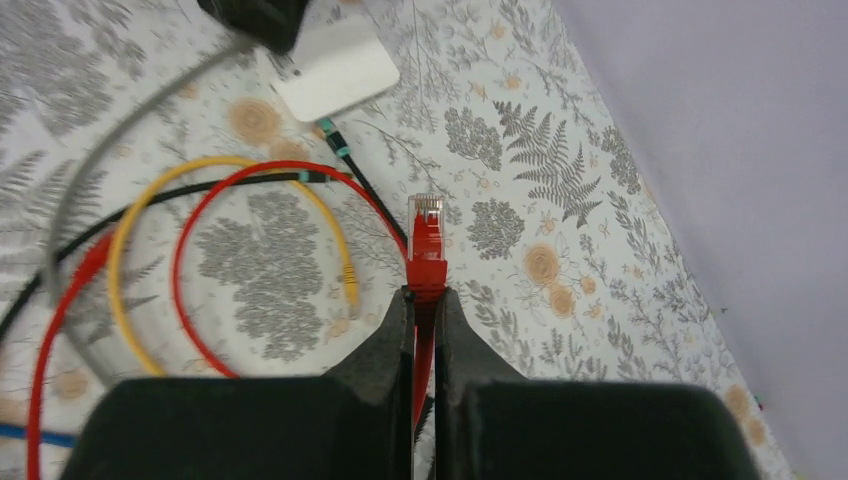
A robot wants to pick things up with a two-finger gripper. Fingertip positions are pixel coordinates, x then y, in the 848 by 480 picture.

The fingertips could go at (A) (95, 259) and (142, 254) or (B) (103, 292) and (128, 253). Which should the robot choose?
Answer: A

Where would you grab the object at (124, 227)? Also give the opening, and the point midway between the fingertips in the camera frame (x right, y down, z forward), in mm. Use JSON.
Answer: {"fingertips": [[90, 273], [140, 271]], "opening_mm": 29, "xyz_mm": [-213, 19, 293]}

